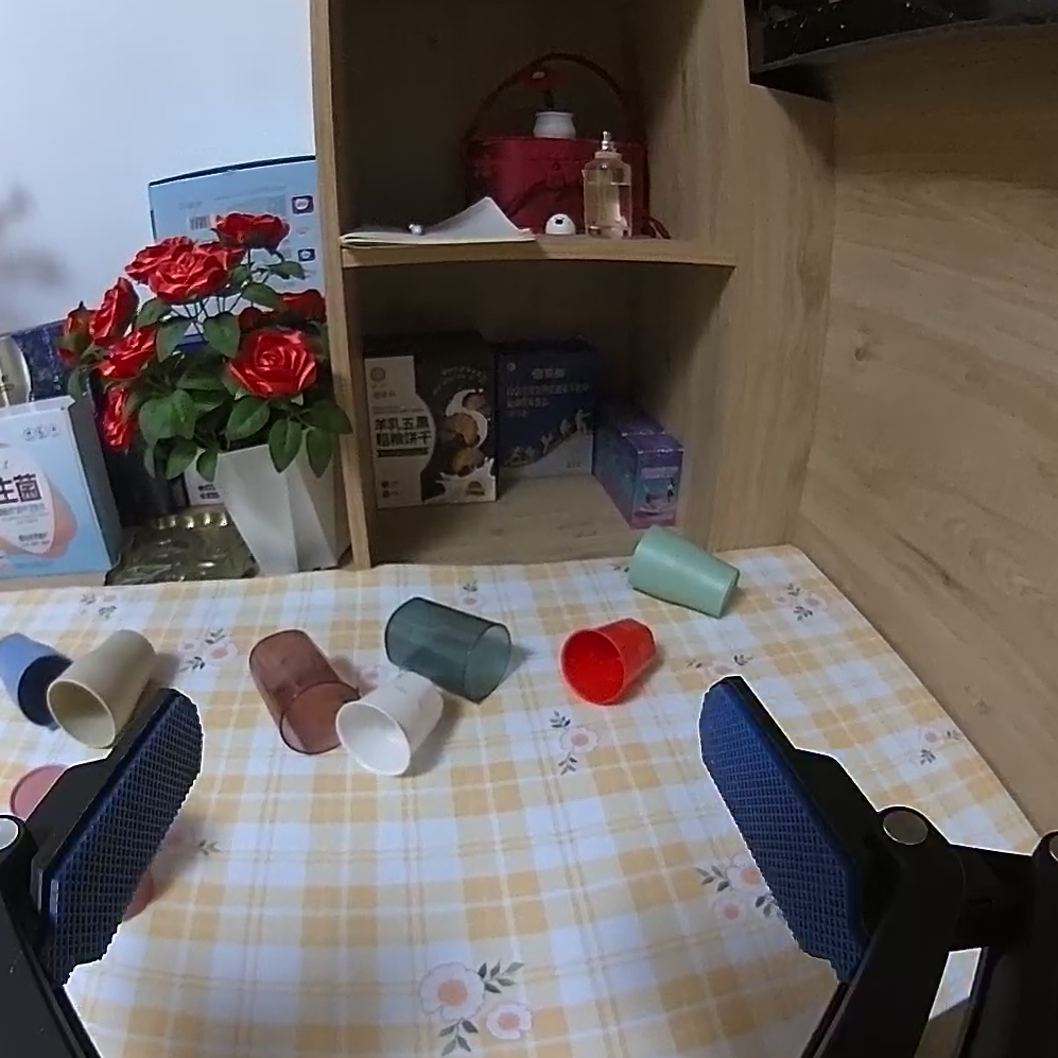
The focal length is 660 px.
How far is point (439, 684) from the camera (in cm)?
56.5
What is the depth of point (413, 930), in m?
0.361
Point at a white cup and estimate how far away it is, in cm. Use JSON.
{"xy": [388, 725], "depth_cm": 49.4}
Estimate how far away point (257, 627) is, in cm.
66.7
